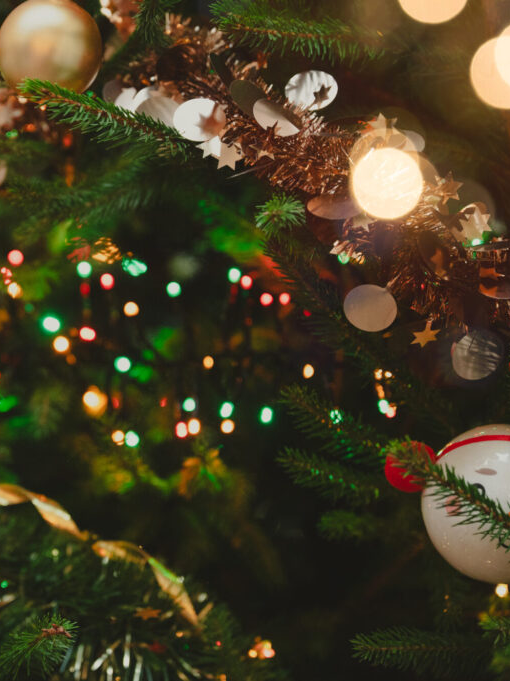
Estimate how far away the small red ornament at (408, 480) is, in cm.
99.0
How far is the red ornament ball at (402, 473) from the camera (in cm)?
99.0
